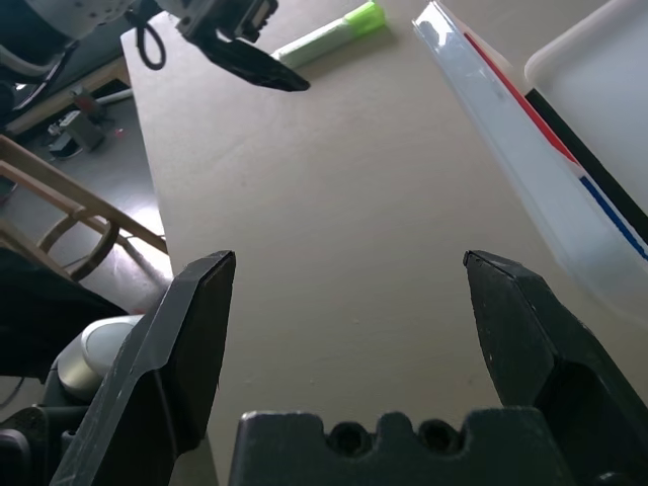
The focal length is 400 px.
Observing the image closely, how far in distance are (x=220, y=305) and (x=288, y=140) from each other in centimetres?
23.3

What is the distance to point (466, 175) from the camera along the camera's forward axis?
0.234 m

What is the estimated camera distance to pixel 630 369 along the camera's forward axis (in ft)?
0.517

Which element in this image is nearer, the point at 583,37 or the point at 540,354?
the point at 540,354

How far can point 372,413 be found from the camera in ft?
0.583

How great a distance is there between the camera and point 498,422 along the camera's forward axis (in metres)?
0.062

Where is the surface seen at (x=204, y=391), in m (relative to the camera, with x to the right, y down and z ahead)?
(-0.027, 0.035, 0.094)

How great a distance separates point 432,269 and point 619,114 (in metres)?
0.146

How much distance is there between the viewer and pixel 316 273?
234 mm

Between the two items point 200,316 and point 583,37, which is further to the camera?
point 583,37

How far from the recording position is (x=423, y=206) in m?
0.232

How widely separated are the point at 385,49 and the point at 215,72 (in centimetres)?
20.0

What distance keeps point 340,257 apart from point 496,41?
0.718 ft

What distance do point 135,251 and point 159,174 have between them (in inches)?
38.74

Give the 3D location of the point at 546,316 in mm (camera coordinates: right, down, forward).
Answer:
(50, 16, 86)

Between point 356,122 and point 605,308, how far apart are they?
0.200 metres

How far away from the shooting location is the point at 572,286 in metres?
0.183

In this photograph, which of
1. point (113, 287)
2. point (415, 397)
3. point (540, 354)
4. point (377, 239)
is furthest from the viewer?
point (113, 287)

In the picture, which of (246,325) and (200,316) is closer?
(200,316)

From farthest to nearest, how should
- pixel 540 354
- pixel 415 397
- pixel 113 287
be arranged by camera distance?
pixel 113 287 > pixel 415 397 > pixel 540 354

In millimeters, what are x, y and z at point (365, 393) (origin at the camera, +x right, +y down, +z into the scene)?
(22, 70, 184)

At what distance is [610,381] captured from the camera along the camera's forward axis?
0.237 ft

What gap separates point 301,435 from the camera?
60 mm
